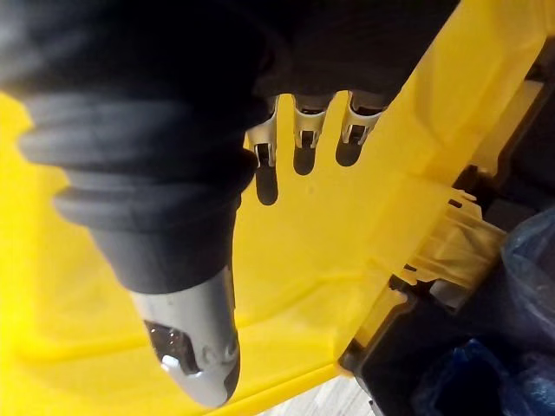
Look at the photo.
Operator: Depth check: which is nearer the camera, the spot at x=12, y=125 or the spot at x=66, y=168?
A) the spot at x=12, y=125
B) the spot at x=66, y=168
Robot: B)
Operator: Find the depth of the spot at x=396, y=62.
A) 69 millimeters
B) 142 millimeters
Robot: A)
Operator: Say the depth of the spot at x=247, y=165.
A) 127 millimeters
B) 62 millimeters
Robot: B)
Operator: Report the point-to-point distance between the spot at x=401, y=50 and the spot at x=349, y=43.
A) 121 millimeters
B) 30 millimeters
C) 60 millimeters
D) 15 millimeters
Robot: D)
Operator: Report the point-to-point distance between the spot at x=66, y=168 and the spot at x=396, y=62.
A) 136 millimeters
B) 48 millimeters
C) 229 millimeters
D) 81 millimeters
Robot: D)
